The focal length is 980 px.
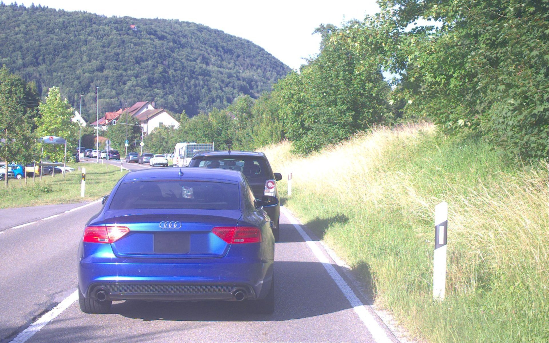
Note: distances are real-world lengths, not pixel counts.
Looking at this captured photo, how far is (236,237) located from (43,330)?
185 cm

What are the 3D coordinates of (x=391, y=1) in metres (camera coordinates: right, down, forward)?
(3.17, -4.42, 26.22)

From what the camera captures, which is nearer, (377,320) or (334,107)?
(377,320)

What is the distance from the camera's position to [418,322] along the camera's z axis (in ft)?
28.5

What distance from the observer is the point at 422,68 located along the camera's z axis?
93.6 feet

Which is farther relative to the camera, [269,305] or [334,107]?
[334,107]

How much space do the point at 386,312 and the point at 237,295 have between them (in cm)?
205

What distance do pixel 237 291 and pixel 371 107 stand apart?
163 feet

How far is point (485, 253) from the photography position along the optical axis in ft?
40.3

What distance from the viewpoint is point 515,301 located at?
8521 millimetres

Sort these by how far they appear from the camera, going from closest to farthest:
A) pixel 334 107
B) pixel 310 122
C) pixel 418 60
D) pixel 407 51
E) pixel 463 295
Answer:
pixel 463 295 < pixel 418 60 < pixel 407 51 < pixel 334 107 < pixel 310 122

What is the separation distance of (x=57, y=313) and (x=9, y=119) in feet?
165

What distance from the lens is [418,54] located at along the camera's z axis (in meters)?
23.3

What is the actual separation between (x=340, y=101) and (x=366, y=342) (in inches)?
1968

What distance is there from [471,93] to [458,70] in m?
1.35

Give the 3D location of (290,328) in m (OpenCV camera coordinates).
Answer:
(0.15, 1.41, 8.64)

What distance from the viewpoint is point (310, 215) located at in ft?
81.1

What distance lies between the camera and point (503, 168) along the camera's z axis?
22.4m

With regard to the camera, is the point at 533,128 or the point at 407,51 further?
the point at 407,51

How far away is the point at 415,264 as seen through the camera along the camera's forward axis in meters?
11.9

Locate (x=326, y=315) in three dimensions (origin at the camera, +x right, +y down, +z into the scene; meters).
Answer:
(0.51, 1.41, 9.42)

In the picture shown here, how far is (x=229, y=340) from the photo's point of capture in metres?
8.04

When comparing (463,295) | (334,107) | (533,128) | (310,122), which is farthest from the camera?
(310,122)
